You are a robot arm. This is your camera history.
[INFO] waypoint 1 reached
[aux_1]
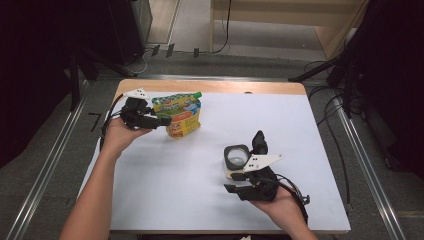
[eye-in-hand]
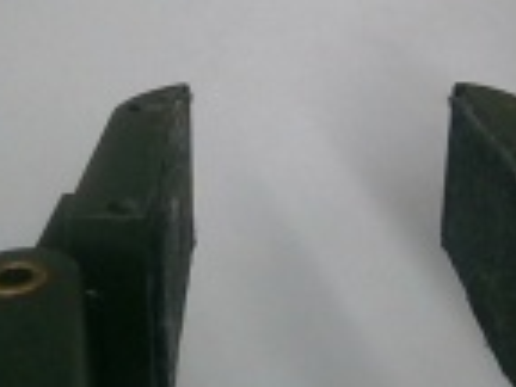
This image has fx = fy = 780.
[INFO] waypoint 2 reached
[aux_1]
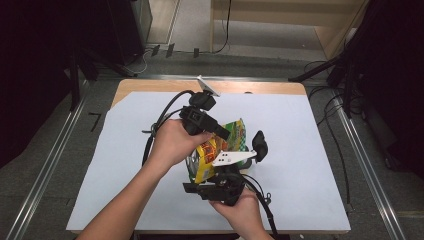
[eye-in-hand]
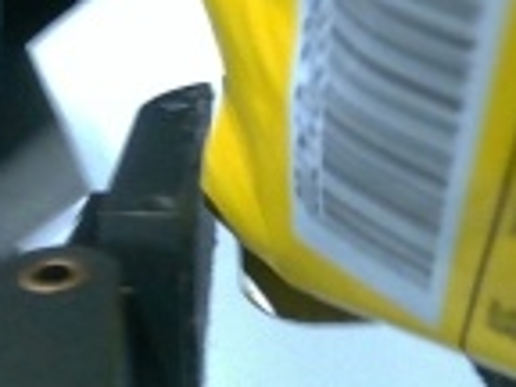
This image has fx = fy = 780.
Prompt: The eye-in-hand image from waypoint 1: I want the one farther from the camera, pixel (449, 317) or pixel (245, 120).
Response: pixel (245, 120)

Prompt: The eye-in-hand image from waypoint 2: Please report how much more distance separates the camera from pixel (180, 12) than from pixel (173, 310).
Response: around 29.7 cm

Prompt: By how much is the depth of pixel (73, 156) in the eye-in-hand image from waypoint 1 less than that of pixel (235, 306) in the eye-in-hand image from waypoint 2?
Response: 6.4 cm

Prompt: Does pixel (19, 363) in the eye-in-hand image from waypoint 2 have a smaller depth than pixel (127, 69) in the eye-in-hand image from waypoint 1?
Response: yes

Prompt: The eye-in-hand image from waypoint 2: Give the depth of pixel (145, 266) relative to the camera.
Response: around 8.3 cm

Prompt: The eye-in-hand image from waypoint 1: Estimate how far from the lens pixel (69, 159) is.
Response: around 21.4 cm

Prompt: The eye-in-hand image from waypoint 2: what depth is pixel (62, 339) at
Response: around 6.8 cm

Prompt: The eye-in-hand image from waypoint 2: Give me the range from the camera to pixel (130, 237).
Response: around 8.3 cm

